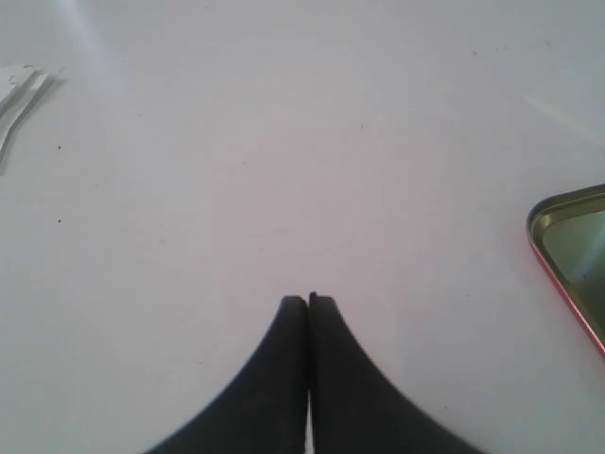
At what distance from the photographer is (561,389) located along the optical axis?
200 millimetres

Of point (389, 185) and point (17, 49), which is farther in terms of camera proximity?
point (17, 49)

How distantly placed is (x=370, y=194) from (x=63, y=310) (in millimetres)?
186

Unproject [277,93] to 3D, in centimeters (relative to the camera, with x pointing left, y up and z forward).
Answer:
(1.9, 9.0, 37.3)

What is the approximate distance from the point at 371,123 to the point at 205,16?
0.252m

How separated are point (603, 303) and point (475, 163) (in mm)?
108

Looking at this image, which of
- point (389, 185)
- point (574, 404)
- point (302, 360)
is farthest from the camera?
point (389, 185)

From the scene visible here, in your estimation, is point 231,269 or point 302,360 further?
point 231,269

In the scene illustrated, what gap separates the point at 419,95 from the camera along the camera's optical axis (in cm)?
34.9

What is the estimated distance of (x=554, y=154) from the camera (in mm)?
290

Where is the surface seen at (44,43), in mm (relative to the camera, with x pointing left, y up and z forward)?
(262, 167, 482)

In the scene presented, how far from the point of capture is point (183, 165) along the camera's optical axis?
326mm

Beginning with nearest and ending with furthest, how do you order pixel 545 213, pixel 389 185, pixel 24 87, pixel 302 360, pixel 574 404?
1. pixel 302 360
2. pixel 574 404
3. pixel 545 213
4. pixel 389 185
5. pixel 24 87

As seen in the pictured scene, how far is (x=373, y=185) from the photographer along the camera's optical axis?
0.291 meters

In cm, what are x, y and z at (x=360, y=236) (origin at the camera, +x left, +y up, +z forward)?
(-3.4, -1.8, 26.6)

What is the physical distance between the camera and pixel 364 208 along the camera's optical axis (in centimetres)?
28.0

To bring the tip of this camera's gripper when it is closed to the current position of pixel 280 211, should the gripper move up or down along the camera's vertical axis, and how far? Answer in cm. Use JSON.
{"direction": "up", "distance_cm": 2.9}

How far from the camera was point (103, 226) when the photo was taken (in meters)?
0.296

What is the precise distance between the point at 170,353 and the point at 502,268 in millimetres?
173

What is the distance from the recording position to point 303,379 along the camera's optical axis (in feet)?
0.282

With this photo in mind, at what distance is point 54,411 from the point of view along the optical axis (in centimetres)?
22.0

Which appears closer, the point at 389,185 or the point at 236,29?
the point at 389,185

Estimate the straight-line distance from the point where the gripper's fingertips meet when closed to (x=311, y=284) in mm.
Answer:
130

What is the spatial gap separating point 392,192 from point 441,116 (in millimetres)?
81

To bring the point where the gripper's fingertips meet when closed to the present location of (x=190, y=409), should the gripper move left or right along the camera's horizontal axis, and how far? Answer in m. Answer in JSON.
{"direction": "left", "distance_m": 0.052}

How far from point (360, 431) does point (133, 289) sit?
0.222 m

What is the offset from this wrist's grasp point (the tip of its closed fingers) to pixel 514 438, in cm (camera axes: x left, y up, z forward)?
(-8.4, -6.2, 7.0)
